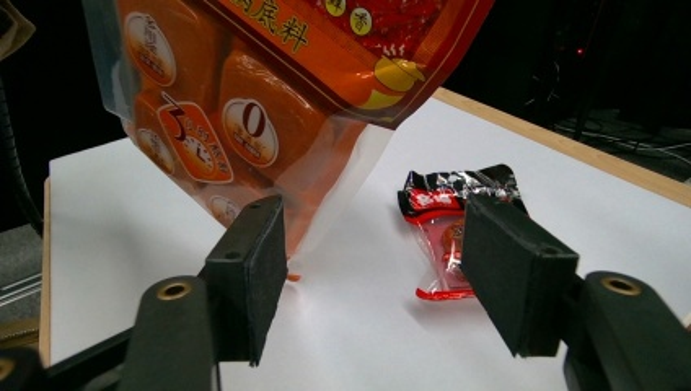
[INFO] camera-to-spot at pixel <690, 251> distance: 286 millimetres
[INFO] the small red snack packet @ <444, 217> distance to camera: 309 millimetres
[INFO] the spot at pixel <546, 163> distance from lens: 391 millimetres
